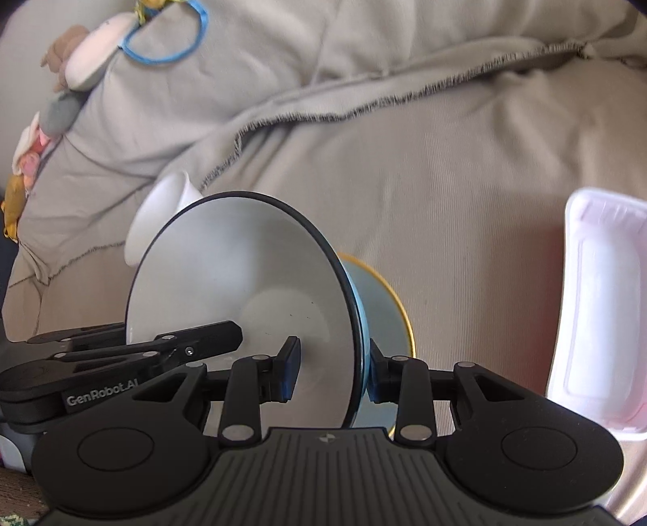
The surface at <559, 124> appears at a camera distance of 8 in.
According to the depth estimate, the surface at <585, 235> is 7 in from the camera.
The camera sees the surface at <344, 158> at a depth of 13 in.
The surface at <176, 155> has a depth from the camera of 20 in.
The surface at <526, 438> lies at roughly 2 in from the camera.
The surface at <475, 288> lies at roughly 8 in from the camera.
